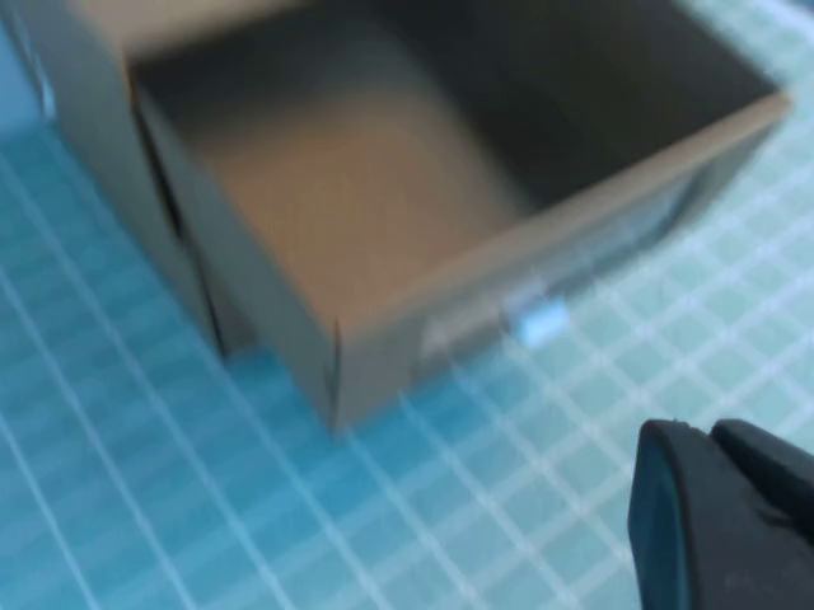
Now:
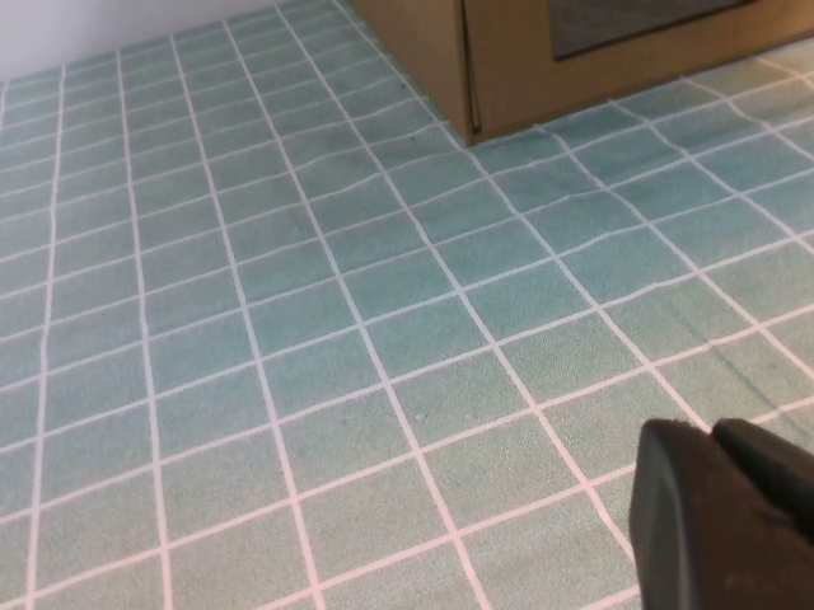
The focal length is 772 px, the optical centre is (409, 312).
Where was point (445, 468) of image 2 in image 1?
out of view
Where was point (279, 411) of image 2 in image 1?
out of view
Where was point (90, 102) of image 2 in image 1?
out of view
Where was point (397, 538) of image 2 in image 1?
out of view
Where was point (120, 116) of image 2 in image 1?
out of view
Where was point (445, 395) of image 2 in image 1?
out of view
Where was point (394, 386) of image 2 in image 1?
out of view
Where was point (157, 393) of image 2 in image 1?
out of view
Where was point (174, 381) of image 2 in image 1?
out of view
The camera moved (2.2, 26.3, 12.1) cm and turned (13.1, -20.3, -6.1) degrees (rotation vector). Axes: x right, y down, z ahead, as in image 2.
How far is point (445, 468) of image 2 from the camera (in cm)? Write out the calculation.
Same point in image 1: out of view, so can't triangulate
Depth by eye ≈ 27.8 cm
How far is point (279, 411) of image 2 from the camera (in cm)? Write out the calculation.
Same point in image 1: out of view, so can't triangulate
Depth by eye ≈ 31.6 cm
